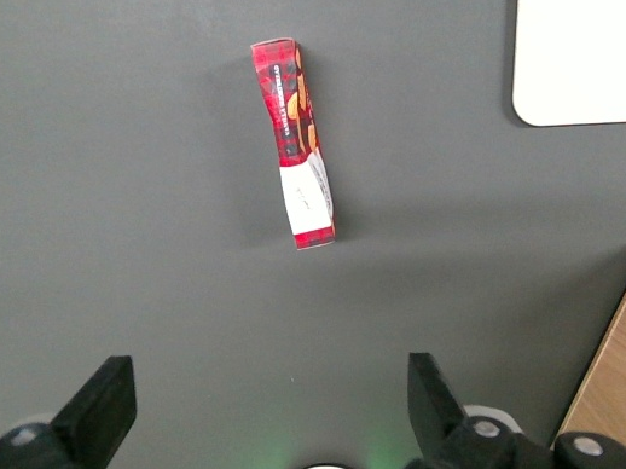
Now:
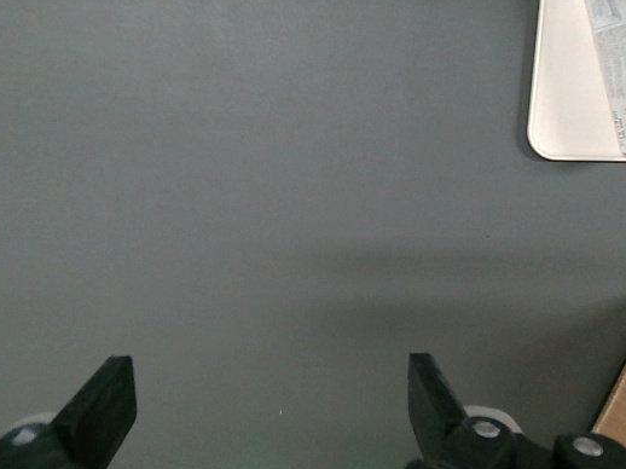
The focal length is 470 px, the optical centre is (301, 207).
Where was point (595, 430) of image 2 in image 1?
[587, 382]
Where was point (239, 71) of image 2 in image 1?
[229, 59]
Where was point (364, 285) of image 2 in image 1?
[363, 257]
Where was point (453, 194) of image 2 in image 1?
[443, 164]
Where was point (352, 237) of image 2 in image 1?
[348, 212]
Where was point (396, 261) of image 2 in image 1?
[392, 232]
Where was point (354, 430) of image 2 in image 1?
[362, 392]
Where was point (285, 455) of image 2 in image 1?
[299, 418]
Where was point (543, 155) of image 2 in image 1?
[528, 122]
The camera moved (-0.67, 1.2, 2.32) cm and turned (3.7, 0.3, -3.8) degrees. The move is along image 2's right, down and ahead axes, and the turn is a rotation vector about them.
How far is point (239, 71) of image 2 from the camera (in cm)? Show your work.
In image 1: (229, 59)
Lens distortion: small
Without the rotation = (229, 59) rotated by (-3.7, -0.3, 3.8) degrees = (237, 87)
Parallax in y = 87 - 71 = 16 px
Pixels from centre = 87 - 207 = -120 px
Depth = (focal length * move down - pixels from centre * move ahead) / parallax = (470 * 1.2 - (-120) * 2.32) / 16 = (564 - (-278.4)) / 16 = 842.4 / 16 = 52.6 cm
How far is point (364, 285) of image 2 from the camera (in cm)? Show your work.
In image 1: (363, 257)
Lens distortion: small
Without the rotation = (363, 257) rotated by (-3.7, -0.3, 3.8) degrees = (357, 292)
Parallax in x = 357 - 364 = -7 px, too small to triangulate
Depth: about 57.5 cm
